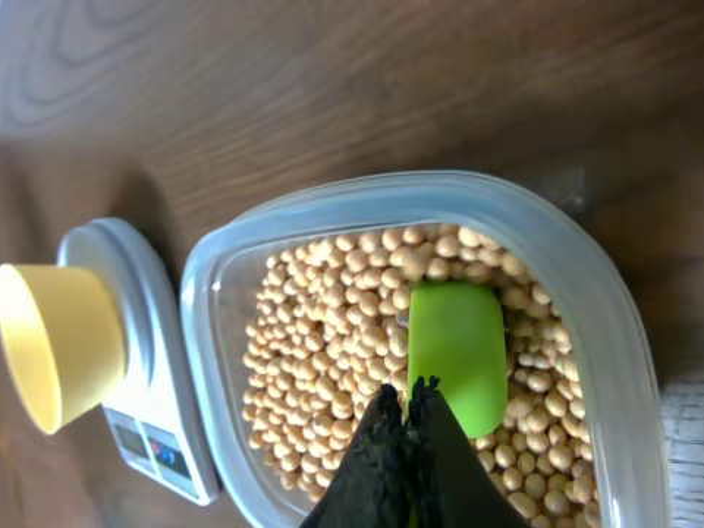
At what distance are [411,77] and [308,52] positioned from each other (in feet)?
0.203

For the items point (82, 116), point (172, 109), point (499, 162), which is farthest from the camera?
point (82, 116)

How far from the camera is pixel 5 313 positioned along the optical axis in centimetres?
37.6

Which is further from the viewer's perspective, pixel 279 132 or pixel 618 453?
pixel 279 132

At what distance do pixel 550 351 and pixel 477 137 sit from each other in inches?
3.37

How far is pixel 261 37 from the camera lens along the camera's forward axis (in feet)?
0.797

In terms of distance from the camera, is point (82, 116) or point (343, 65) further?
point (82, 116)

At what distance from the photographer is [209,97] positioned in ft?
0.937

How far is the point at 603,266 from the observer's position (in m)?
0.085

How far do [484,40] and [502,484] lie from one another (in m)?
0.142

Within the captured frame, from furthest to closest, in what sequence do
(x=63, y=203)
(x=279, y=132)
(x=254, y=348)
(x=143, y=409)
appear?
(x=63, y=203)
(x=143, y=409)
(x=279, y=132)
(x=254, y=348)

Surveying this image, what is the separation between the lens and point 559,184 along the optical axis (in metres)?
0.150

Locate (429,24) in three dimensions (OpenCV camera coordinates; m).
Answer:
(0.029, -0.089, 0.174)

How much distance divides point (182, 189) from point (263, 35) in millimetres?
126

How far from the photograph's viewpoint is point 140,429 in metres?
0.405

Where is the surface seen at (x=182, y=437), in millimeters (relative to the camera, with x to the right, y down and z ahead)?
(-120, 124, 350)

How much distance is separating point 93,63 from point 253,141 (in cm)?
21.7

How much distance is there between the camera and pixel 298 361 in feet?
0.565

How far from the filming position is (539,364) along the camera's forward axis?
0.391ft

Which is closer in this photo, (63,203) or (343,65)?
(343,65)

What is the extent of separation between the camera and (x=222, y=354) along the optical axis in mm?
193

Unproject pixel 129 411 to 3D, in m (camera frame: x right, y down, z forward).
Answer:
(-0.181, 0.121, 0.407)

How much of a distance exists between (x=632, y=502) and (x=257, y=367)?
0.450 feet
